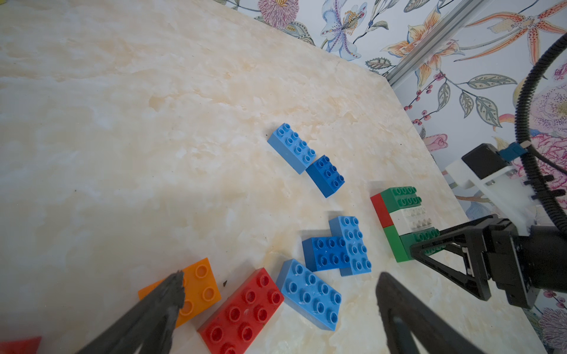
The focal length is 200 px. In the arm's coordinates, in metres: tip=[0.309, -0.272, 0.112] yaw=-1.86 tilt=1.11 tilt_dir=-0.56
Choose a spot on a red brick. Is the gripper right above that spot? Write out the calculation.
Red brick: pixel (242, 309)
Where the gripper would land: (230, 295)
Gap right in the image ≈ 0.010 m
Gap up in the image ≈ -0.009 m
Image right, in the arm's axes = (cos(yaw), sin(yaw)) = (cos(-1.86), sin(-1.86)) = (-0.285, -0.958)
Image up, in the arm's axes = (-sin(yaw), cos(yaw)) = (0.958, -0.285)
Move = gap right × image right + gap up × image up = 0.010 × (-0.285, -0.958) + (-0.009) × (0.958, -0.285) = (-0.011, -0.007) m
Goal = tip + move = (0.309, -0.272) + (-0.011, -0.007) = (0.298, -0.279) m
Length of the move = √((-0.011)² + (-0.007)²) = 0.013 m
Lined up (within 0.02 m)? 0.013 < 0.02, so yes
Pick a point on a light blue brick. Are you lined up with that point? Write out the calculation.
Light blue brick: pixel (308, 296)
Where the gripper would land: (230, 295)
Gap right in the image ≈ 0.071 m
Gap up in the image ≈ 0.001 m
Image right, in the arm's axes = (cos(yaw), sin(yaw)) = (cos(-1.86), sin(-1.86)) = (-0.285, -0.958)
Image up, in the arm's axes = (-sin(yaw), cos(yaw)) = (0.958, -0.285)
Move = gap right × image right + gap up × image up = 0.071 × (-0.285, -0.958) + 0.001 × (0.958, -0.285) = (-0.019, -0.068) m
Goal = tip + move = (0.309, -0.272) + (-0.019, -0.068) = (0.290, -0.340) m
Length of the move = √((-0.019)² + (-0.068)²) = 0.071 m
Lined up (within 0.02 m)? 0.071 ≥ 0.02, so no
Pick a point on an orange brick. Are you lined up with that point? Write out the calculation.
Orange brick: pixel (199, 288)
Where the gripper would land: (230, 295)
Gap right in the image ≈ -0.024 m
Gap up in the image ≈ 0.003 m
Image right, in the arm's axes = (cos(yaw), sin(yaw)) = (cos(-1.86), sin(-1.86)) = (-0.285, -0.958)
Image up, in the arm's axes = (-sin(yaw), cos(yaw)) = (0.958, -0.285)
Move = gap right × image right + gap up × image up = -0.024 × (-0.285, -0.958) + 0.003 × (0.958, -0.285) = (0.010, 0.022) m
Goal = tip + move = (0.309, -0.272) + (0.010, 0.022) = (0.319, -0.250) m
Length of the move = √(0.010² + 0.022²) = 0.024 m
Lined up (within 0.02 m)? 0.024 ≥ 0.02, so no
